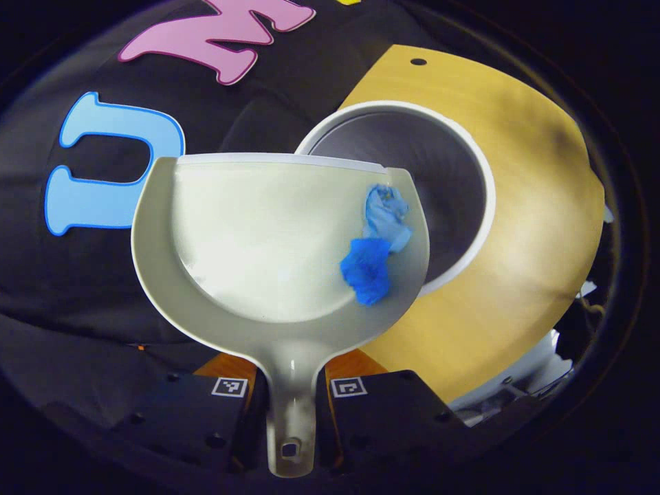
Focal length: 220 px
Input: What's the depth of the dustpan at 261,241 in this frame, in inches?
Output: Depth: 5.1 in.
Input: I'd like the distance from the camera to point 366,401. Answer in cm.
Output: Around 6.0 cm.
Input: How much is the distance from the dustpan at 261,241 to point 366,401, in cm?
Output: They're about 11.2 cm apart.
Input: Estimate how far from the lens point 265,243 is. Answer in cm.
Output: I'd say 13.0 cm.
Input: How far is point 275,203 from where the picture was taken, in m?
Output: That's 0.131 m.
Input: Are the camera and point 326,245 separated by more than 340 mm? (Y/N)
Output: N
